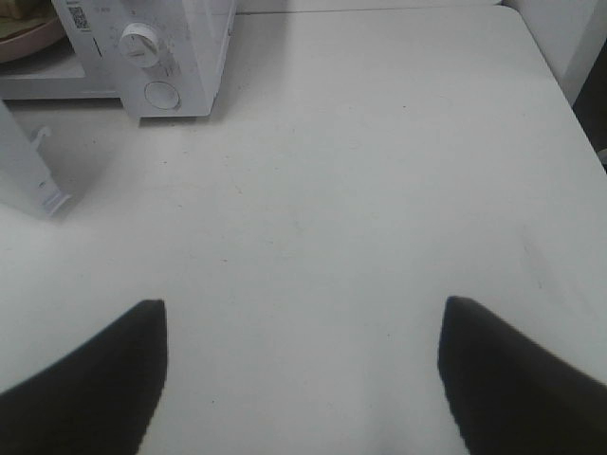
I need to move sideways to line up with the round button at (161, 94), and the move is 140 millimeters to the left.
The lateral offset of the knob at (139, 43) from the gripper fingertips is 142 millimeters to the left.
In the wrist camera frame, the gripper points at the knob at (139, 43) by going up.
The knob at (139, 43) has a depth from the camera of 435 millimeters.
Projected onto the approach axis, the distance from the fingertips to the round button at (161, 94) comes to 411 millimeters.
